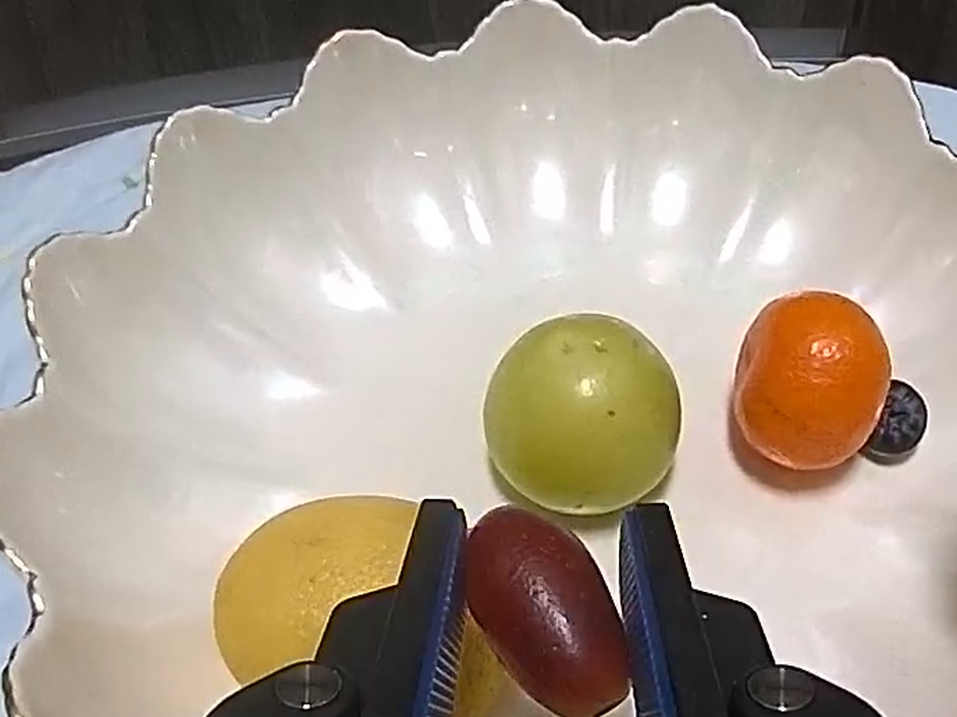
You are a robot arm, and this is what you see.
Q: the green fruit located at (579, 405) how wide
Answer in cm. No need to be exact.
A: 5 centimeters
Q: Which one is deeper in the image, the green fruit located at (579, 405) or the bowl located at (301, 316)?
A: The bowl
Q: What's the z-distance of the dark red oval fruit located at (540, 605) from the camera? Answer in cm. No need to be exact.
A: 11 centimeters
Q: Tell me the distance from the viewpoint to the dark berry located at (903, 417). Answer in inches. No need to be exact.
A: 8 inches
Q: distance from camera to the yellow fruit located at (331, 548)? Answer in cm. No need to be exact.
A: 15 centimeters
